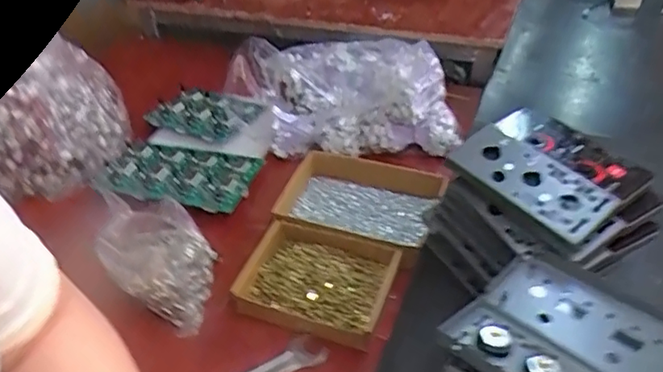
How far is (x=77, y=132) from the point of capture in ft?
2.877

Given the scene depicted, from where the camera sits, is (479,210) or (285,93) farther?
(285,93)

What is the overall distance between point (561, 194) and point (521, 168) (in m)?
0.046

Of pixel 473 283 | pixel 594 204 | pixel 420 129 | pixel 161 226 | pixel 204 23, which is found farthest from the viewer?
pixel 204 23

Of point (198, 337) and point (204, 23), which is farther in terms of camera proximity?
point (204, 23)

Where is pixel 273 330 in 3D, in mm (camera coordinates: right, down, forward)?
(-69, 170, 684)

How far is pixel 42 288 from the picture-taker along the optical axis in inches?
13.43

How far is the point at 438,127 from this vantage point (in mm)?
886

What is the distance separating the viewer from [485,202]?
0.591 m

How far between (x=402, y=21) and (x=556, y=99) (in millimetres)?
304

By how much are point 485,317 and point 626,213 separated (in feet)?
0.595

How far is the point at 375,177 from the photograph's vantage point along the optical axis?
2.779 feet

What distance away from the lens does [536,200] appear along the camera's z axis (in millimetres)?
557

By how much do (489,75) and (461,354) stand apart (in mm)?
637

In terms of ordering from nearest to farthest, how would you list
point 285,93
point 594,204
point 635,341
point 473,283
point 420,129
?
point 635,341
point 594,204
point 473,283
point 420,129
point 285,93

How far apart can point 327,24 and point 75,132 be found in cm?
48.4

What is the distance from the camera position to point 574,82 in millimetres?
995

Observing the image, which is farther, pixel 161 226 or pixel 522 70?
pixel 522 70

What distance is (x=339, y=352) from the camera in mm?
663

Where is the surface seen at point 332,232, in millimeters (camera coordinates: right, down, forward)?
(2, 59, 746)

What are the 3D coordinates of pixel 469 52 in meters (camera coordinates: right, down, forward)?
(0.239, -0.231, 1.009)

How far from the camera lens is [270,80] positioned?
3.044 ft

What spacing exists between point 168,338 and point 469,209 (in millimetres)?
386
